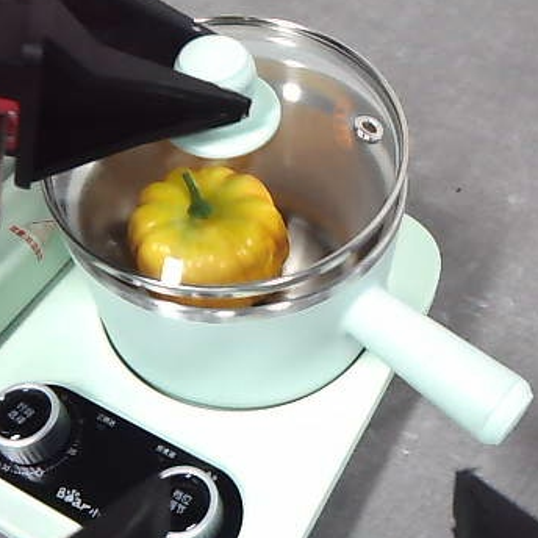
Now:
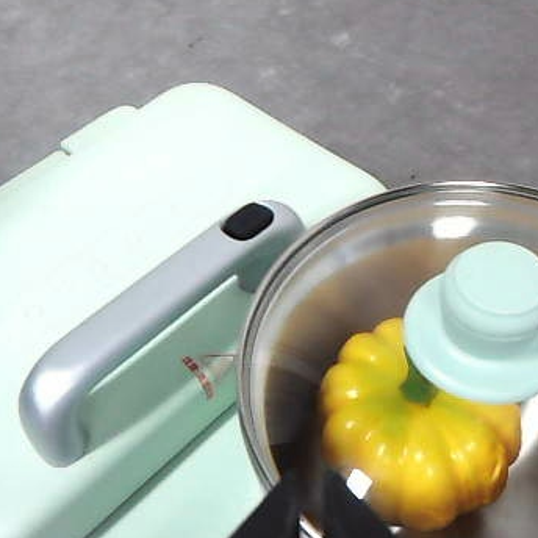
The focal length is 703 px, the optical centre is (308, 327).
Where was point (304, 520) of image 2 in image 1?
[121, 284]
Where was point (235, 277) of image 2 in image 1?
hidden
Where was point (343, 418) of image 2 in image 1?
[149, 243]
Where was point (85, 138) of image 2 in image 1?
out of view
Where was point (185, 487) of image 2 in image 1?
[34, 334]
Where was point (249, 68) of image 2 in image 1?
hidden
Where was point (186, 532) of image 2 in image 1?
[42, 364]
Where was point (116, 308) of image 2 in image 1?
out of view
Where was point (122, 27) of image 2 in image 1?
out of view
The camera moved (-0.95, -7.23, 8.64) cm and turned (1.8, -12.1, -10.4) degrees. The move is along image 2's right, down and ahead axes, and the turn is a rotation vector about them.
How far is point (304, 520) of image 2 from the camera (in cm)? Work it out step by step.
Match in image 1: (121, 284)
Lens distortion: small
Corrected for the turn = (121, 284) rotated by (-1.8, 12.1, 10.4) degrees = (281, 288)
Disparity in y = 288 − 520 = -232 px
Pixels from centre = 288 − 327 = -39 px
Depth = (focal length × move down − pixels from centre × move ahead) ÷ disparity = (703 × (-7.23) − (-39) × 8.64) ÷ (-232) = (-5082.69 − (-336.96)) ÷ (-232) = -4745.73 ÷ (-232) = 20.5 cm
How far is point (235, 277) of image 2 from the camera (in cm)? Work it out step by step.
Match in image 1: hidden, so can't triangulate
Depth by eye ≈ 30.1 cm
